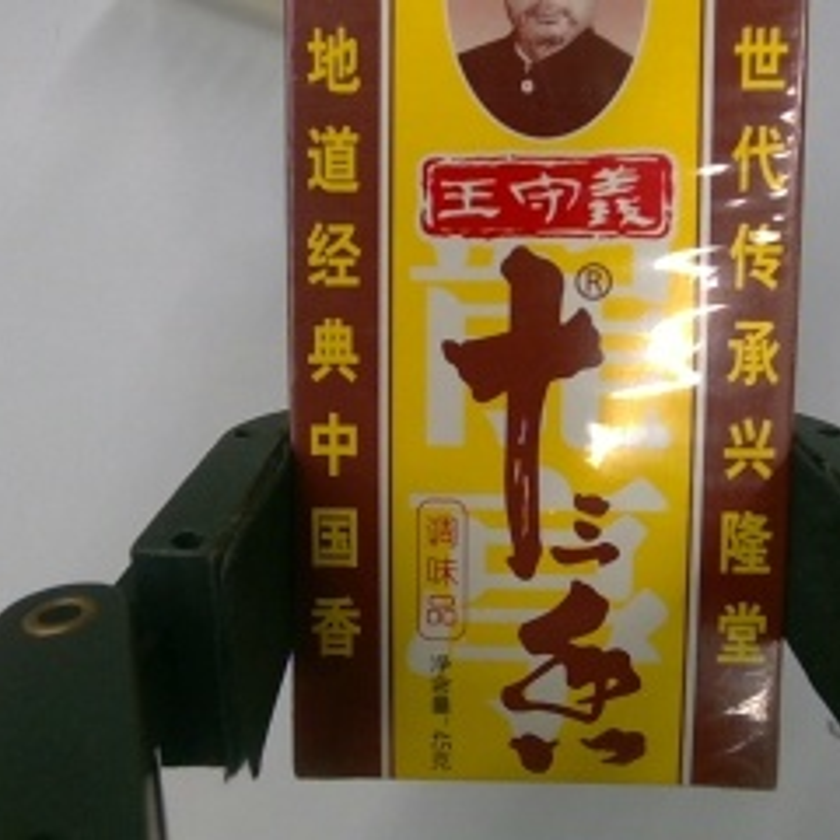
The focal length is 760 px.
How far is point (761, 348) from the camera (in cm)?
7.9
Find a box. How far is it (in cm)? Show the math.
Location: (547, 145)
Edges: (292, 393), (789, 393)
Span in the image = 789 − 292 = 497 px
Real span ≈ 5.2 cm
Distance = focal length × real span ÷ span in the image = 760 × 5.2 ÷ 497 = 8.0 cm
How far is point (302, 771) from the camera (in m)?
0.086
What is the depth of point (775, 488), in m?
0.080
